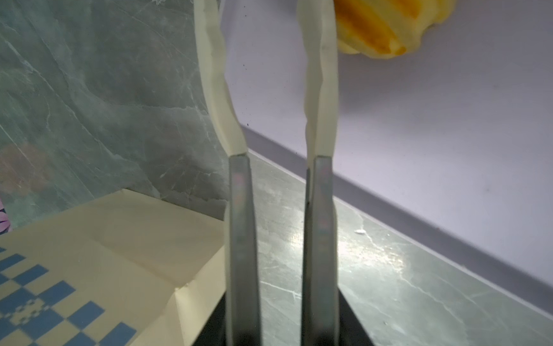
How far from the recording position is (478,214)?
0.13 meters

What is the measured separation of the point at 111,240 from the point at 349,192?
0.603ft

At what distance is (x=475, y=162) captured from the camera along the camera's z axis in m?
0.12

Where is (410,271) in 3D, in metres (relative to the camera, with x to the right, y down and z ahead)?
(0.099, 0.068, 0.158)

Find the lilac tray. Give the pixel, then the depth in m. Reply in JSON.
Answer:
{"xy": [457, 130], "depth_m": 0.120}

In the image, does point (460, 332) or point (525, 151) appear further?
point (460, 332)

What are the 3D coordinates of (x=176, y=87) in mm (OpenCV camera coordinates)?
(-86, -70, 187)

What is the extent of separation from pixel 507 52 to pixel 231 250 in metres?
0.16

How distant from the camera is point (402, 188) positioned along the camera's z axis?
0.14 meters

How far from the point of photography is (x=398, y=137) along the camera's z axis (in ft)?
0.44

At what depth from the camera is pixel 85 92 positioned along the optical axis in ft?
0.76

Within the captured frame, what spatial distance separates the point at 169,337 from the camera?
13.4 cm

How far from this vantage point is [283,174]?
174 millimetres

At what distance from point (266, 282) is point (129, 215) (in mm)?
143

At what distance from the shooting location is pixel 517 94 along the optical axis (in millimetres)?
107

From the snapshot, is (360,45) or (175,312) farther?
(175,312)

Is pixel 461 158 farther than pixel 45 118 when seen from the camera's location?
No

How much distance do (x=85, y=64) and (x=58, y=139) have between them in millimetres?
114
